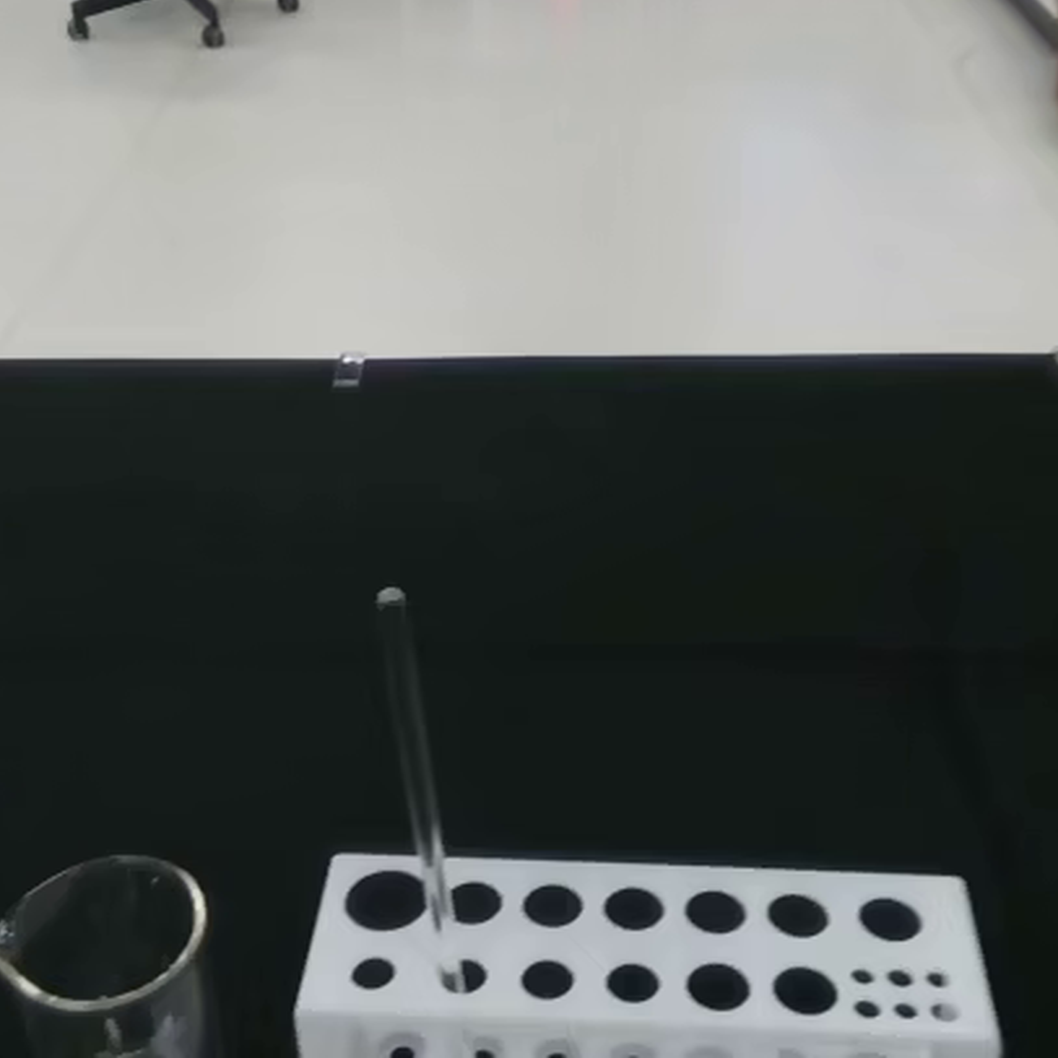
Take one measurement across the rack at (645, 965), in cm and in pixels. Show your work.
Real span ≈ 22.6 cm
Edge pixels: (310, 956), (981, 956)
Span in the image = 981 - 310 = 671 px
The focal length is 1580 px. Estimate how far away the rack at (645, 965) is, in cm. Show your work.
Depth = focal length × real span / span in the image = 1580 × 22.6 / 671 = 53.2 cm
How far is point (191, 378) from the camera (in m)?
1.088
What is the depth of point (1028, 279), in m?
2.708
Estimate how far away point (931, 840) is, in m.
0.702
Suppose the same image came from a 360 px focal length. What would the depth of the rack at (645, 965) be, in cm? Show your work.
Depth = focal length × real span / span in the image = 360 × 22.6 / 671 = 12.1 cm
